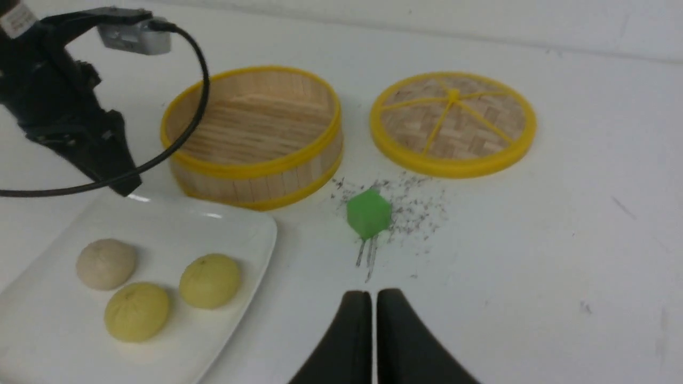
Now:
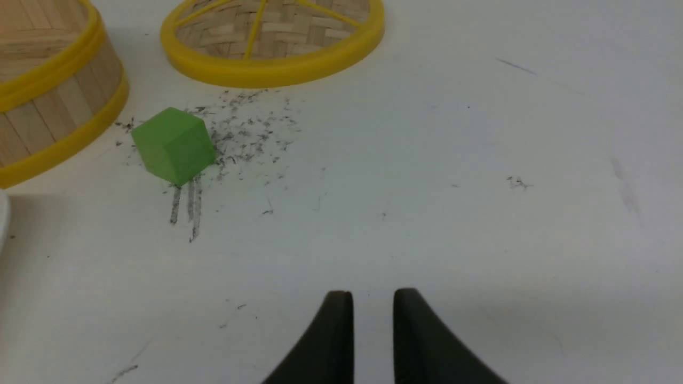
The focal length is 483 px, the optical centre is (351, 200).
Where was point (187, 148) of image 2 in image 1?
[375, 220]
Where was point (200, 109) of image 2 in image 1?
[386, 182]
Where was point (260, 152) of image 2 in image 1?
[417, 229]
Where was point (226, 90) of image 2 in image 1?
[404, 171]
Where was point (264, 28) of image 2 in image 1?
[442, 131]
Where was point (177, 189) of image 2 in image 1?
[363, 241]
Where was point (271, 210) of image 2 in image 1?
[416, 274]
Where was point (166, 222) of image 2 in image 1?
[353, 263]
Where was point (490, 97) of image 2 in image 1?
[593, 230]
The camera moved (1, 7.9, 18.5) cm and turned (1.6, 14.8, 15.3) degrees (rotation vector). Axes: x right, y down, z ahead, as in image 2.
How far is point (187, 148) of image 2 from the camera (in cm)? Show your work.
Match in image 1: (375, 220)
Lens distortion: small
Corrected for the turn = (375, 220) rotated by (-1.6, -14.8, -15.3) degrees = (257, 244)
Disparity in y = 244 - 148 = 96 px
Pixels from centre = 244 - 200 = 44 px
Depth = (focal length * move down - pixels from centre * move ahead) / disparity = (483 * 7.9 - 44 * 18.5) / 96 = (3815.7 - 814) / 96 = 3001.7 / 96 = 31.3 cm
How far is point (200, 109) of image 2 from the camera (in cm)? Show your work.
Match in image 1: (386, 182)
Lens distortion: small
Corrected for the turn = (386, 182) rotated by (-1.6, -14.8, -15.3) degrees = (257, 203)
Disparity in y = 203 - 109 = 94 px
Pixels from centre = 203 - 200 = 3 px
Depth = (focal length * move down - pixels from centre * move ahead) / disparity = (483 * 7.9 - 3 * 18.5) / 94 = (3815.7 - 55.5) / 94 = 3760.2 / 94 = 40.0 cm
